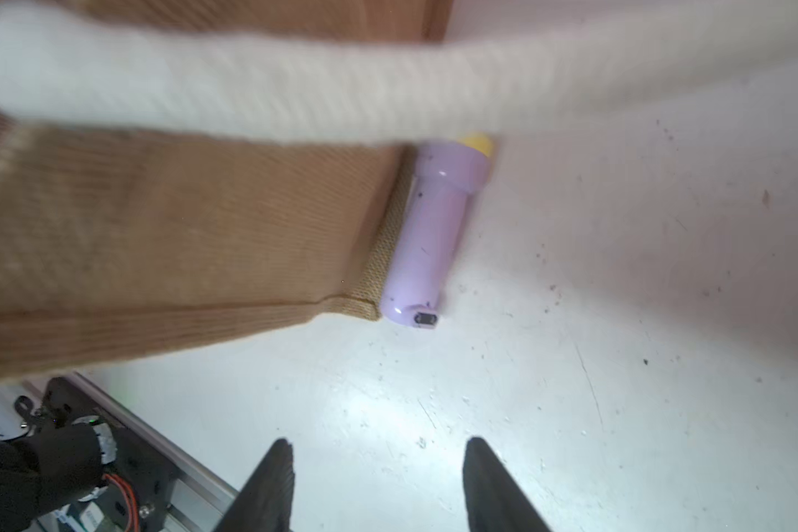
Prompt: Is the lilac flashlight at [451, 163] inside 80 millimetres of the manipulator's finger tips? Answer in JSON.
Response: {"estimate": false}

